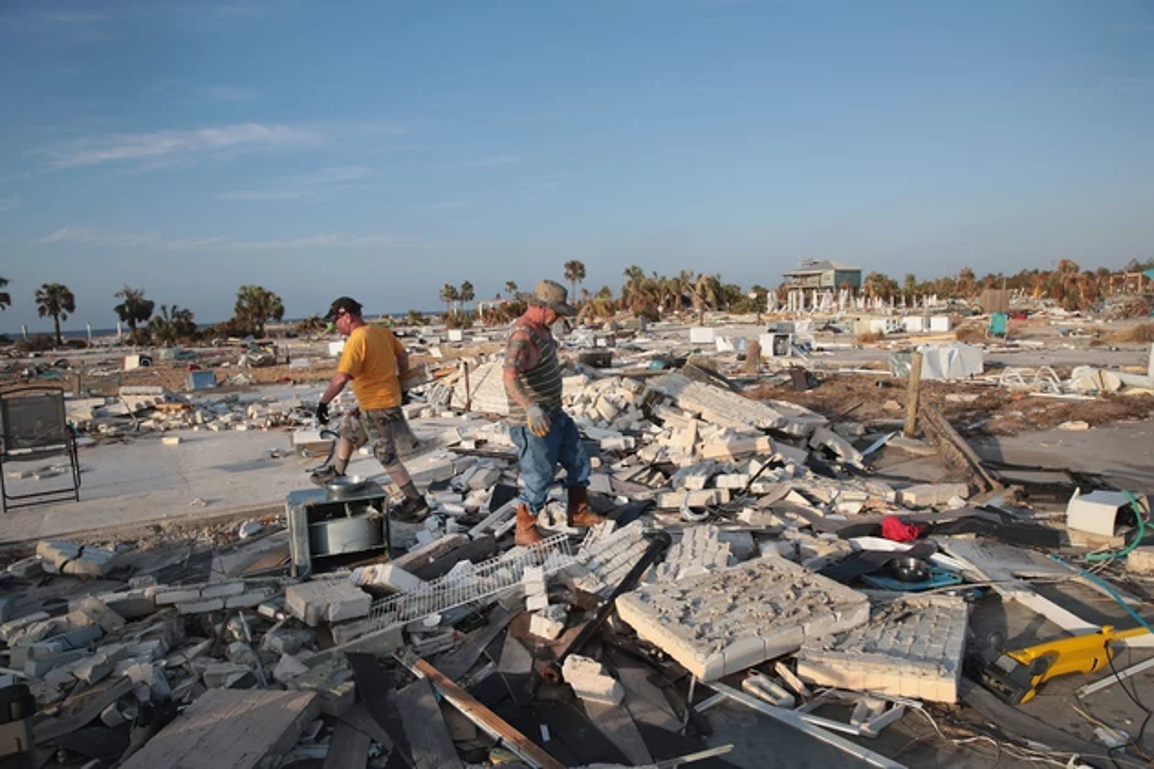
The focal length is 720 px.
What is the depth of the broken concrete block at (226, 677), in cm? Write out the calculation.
Edges: (202, 675), (251, 674)
True span: about 24.1 cm
Span in the image = sqrt((251 - 202)^2 + (675 - 674)^2) = 49 px
Depth = focal length * true span / span in the image = 720 * 24.1 / 49 = 354.1 cm
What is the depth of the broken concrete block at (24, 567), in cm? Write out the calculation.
Edges: (7, 574), (41, 561)
True span: about 26.6 cm
Span in the image = sqrt((41 - 7)^2 + (574 - 561)^2) = 36 px
Depth = focal length * true span / span in the image = 720 * 26.6 / 36 = 532.0 cm
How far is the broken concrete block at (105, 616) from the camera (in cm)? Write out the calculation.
Edges: (82, 599), (119, 630)
True span: about 27.4 cm
Span in the image = sqrt((119 - 82)^2 + (630 - 599)^2) = 48 px
Depth = focal length * true span / span in the image = 720 * 27.4 / 48 = 411.0 cm
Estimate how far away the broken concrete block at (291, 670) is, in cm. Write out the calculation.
Edges: (299, 658), (278, 682)
True span: about 15.6 cm
Span in the image = sqrt((299 - 278)^2 + (682 - 658)^2) = 32 px
Depth = focal length * true span / span in the image = 720 * 15.6 / 32 = 351.0 cm
